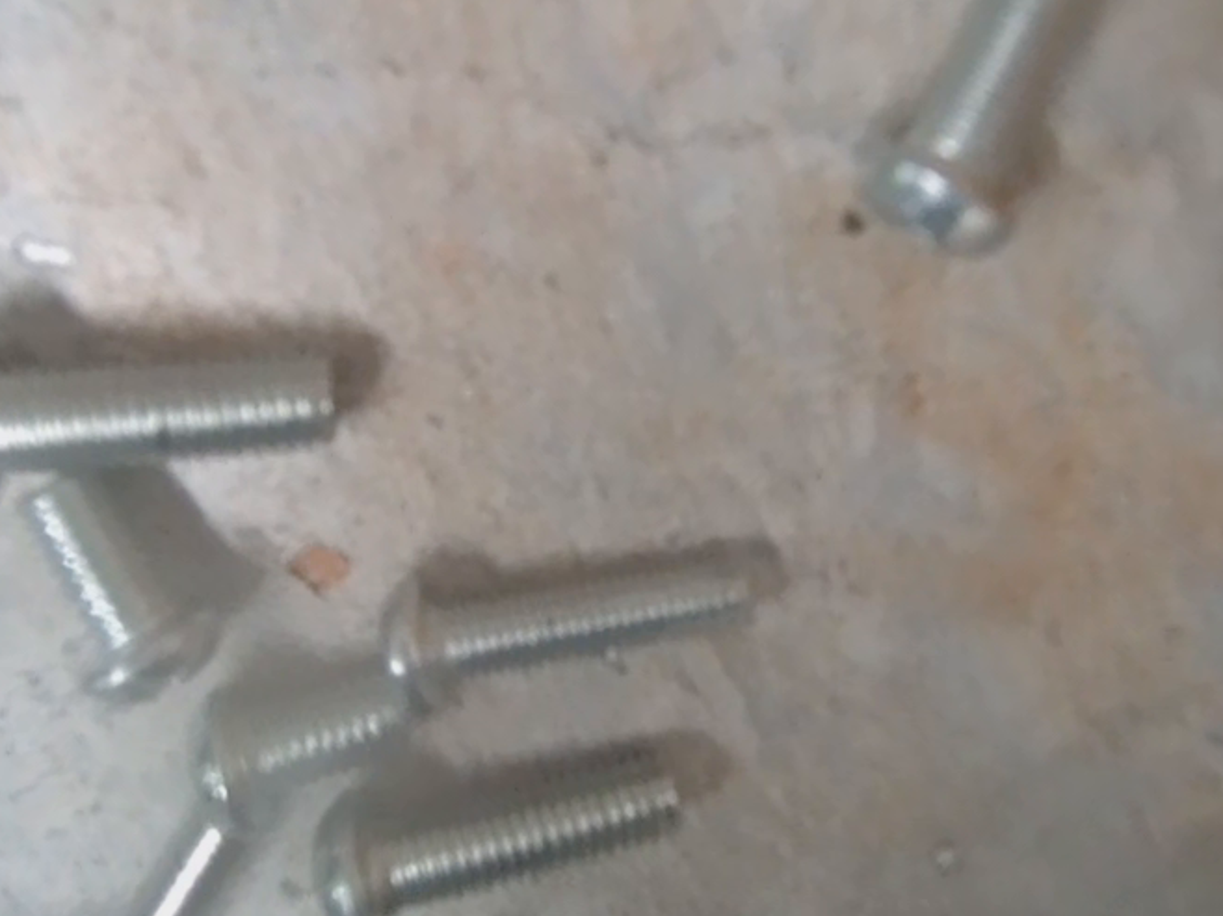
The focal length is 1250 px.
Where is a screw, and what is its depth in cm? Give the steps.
Position in the image: (525, 818)
Opposite edges: (321, 890), (660, 748)
Span in the image = sqrt((660 - 321)**2 + (890 - 748)**2) = 368 px
True span ~ 2.5 cm
Depth = focal length * true span / span in the image = 1250 * 2.5 / 368 = 8.5 cm
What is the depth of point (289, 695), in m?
0.085
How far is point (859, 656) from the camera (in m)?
0.083
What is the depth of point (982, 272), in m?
0.074
